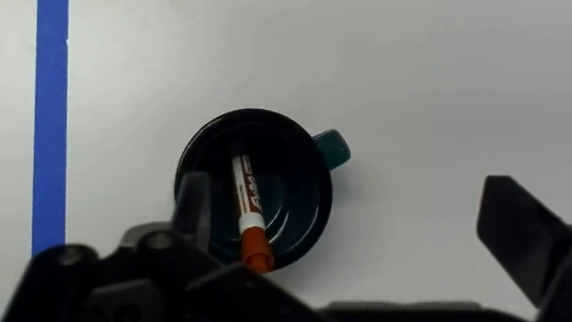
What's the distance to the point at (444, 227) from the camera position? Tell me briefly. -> Roughly 459 mm from the viewpoint.
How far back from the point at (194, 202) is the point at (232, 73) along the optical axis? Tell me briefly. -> Around 283 mm, I think.
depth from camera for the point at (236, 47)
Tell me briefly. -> It's 421 mm away.
